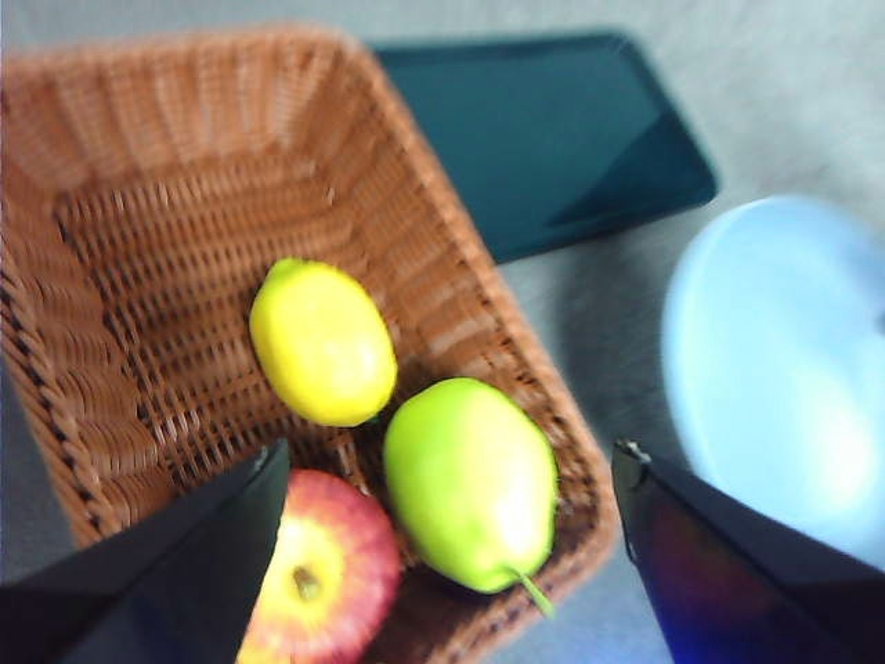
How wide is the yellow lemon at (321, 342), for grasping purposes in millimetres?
55 mm
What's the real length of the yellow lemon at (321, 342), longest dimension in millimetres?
78 mm
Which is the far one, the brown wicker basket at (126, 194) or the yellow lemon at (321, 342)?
the brown wicker basket
